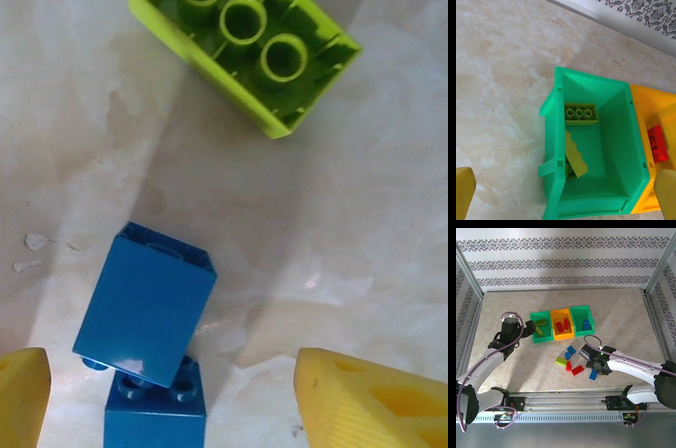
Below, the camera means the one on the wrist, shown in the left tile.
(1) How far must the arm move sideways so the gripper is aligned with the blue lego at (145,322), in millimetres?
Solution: 8mm to the left
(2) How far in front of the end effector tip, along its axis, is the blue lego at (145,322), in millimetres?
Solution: around 19mm
